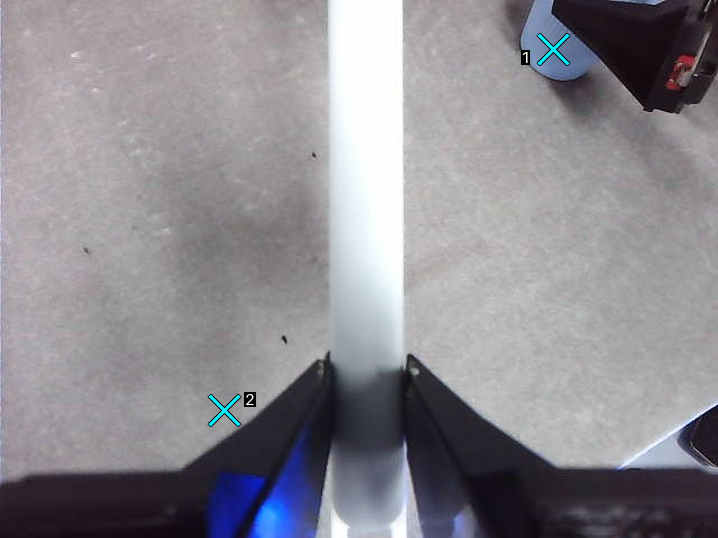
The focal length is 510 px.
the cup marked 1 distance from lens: 355 mm
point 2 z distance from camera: 279 mm
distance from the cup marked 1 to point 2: 318 mm
